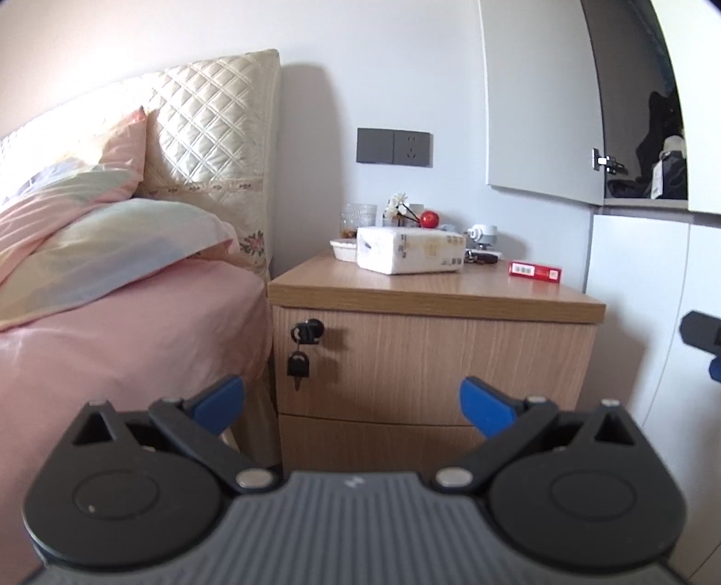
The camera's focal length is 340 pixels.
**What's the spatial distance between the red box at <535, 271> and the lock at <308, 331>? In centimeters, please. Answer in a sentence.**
The lock at <308, 331> lies at a distance from the red box at <535, 271> of about 34.9 centimeters.

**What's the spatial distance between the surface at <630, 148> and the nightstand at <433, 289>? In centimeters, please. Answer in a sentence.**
The nightstand at <433, 289> lies at a distance from the surface at <630, 148> of about 85.4 centimeters.

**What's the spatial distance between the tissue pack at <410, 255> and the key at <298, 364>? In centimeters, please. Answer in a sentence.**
The key at <298, 364> lies at a distance from the tissue pack at <410, 255> of about 19.6 centimeters.

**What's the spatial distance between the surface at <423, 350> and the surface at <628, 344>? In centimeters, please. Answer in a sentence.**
The surface at <628, 344> lies at a distance from the surface at <423, 350> of about 58.6 centimeters.

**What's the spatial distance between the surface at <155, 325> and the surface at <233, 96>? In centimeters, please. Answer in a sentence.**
The surface at <233, 96> lies at a distance from the surface at <155, 325> of about 53.7 centimeters.

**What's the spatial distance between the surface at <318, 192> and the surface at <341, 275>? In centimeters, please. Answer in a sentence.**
The surface at <341, 275> lies at a distance from the surface at <318, 192> of about 42.2 centimeters.

